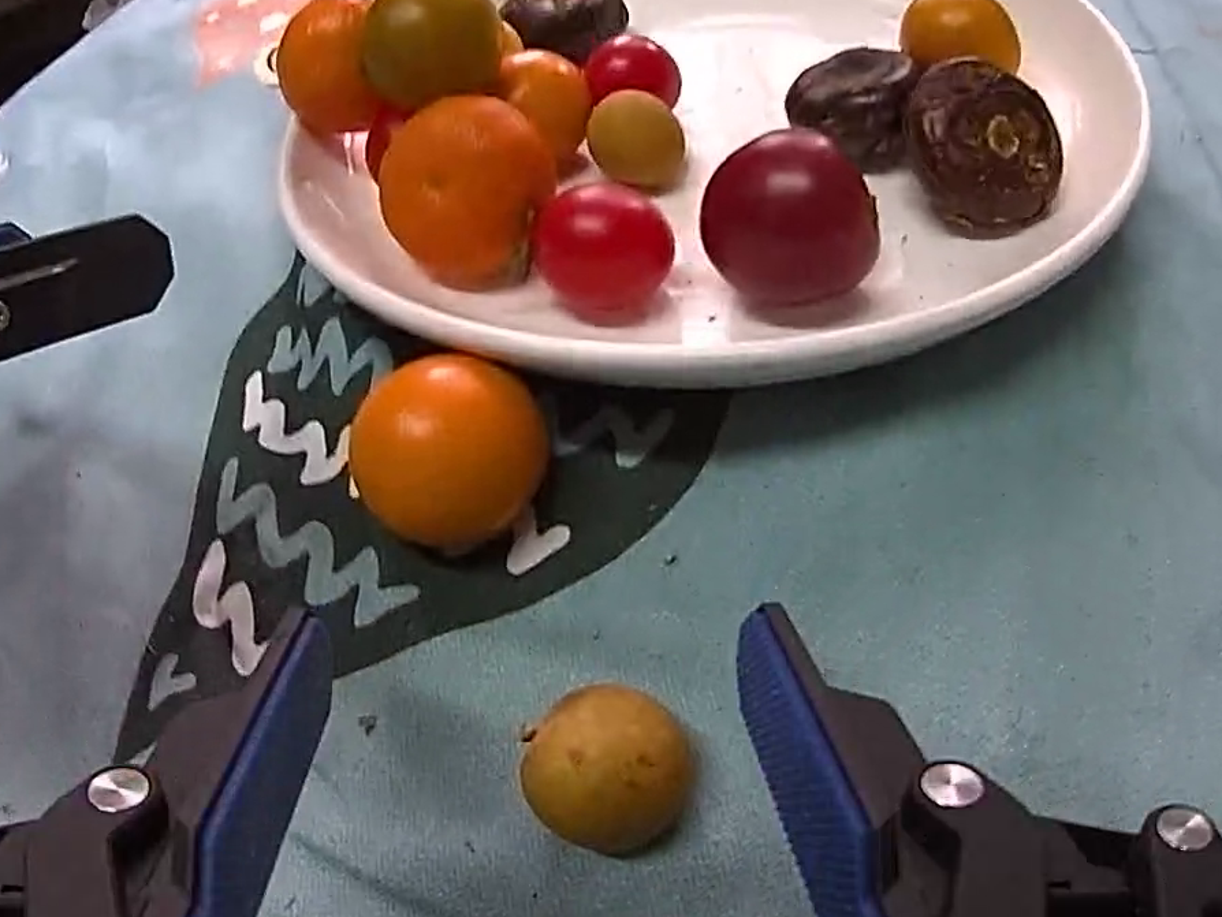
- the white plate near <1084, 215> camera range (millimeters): 152
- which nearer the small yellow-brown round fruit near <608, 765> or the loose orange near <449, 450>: small yellow-brown round fruit
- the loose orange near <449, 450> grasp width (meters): 0.038
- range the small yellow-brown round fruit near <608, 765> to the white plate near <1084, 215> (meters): 0.148
